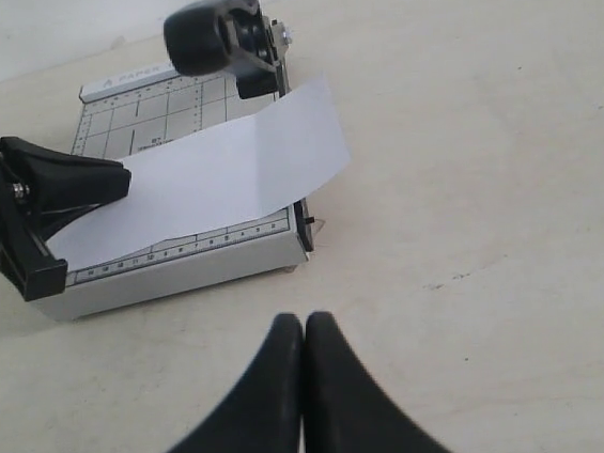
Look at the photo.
1. how much behind point (163, 275) is point (448, 21)
(Unit: millimeters)
~131 mm
2. Tell me: point (288, 223) or point (520, 402), which is nearer the camera?
point (520, 402)
3. What's the depth to point (523, 22) in millimeters?
~434 mm
